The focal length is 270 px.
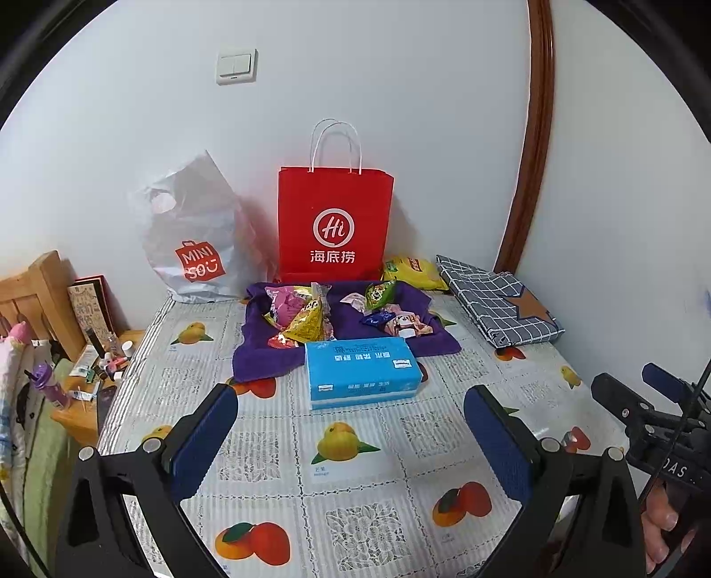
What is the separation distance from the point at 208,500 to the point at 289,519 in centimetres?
9.7

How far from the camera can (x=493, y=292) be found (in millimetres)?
669

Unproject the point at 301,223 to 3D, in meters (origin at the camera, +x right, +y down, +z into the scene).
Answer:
(-0.098, -0.171, 0.526)

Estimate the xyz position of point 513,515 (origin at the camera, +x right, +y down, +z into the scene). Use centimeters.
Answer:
(20.5, 26.1, 22.2)

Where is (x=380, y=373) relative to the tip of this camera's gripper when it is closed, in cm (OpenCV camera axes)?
(4.0, 5.1, 22.3)

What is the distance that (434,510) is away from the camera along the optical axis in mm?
243

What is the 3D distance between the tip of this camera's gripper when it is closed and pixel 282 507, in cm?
22.5

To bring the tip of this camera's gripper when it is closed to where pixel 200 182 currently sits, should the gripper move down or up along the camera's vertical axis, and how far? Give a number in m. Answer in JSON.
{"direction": "up", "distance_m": 0.252}

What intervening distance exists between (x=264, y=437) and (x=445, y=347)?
345mm

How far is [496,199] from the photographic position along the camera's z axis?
2.232ft

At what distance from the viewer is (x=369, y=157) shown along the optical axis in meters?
0.567

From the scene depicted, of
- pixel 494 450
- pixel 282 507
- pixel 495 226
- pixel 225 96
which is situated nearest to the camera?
pixel 494 450

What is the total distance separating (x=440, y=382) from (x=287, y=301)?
0.974 feet

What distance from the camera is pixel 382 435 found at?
1.097 feet

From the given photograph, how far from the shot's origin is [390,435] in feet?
1.095

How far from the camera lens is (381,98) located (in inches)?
19.00

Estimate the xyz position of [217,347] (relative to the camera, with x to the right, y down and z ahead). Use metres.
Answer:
(-0.235, 0.068, 0.439)

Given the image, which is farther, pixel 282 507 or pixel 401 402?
pixel 401 402

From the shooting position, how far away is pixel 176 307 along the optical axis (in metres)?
0.520

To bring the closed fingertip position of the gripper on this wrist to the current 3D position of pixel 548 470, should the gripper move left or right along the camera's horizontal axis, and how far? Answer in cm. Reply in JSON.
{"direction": "right", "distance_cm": 5.7}

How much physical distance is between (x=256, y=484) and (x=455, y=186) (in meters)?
0.767

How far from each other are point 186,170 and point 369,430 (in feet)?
1.602

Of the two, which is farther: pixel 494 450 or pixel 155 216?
pixel 155 216

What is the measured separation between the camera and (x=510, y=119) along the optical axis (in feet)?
1.744

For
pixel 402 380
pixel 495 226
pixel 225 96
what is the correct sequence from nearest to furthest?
pixel 402 380, pixel 225 96, pixel 495 226

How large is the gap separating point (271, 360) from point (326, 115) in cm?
51.7

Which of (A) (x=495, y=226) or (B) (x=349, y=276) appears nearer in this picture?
(B) (x=349, y=276)
